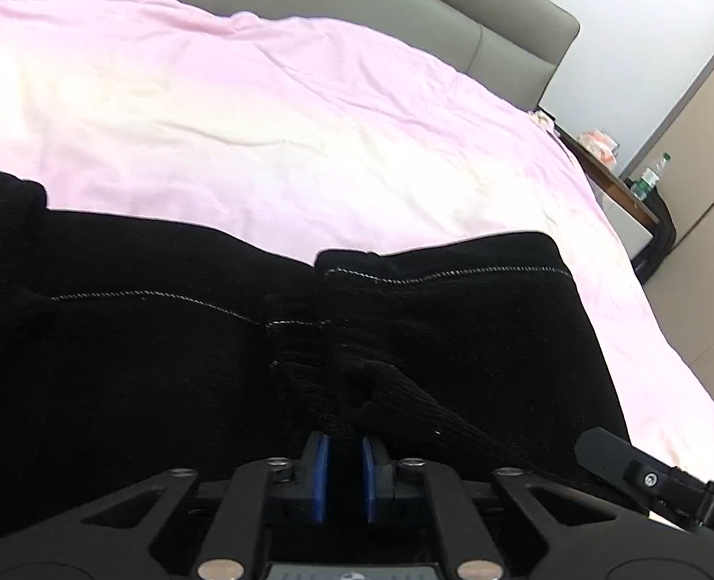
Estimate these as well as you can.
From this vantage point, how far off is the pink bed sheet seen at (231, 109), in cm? The depth is 45.1 cm.
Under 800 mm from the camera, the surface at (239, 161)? Yes.
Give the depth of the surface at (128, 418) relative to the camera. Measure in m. Roughly 0.161 m from the viewpoint.
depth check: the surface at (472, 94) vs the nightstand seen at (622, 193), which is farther Probably the nightstand seen at (622, 193).
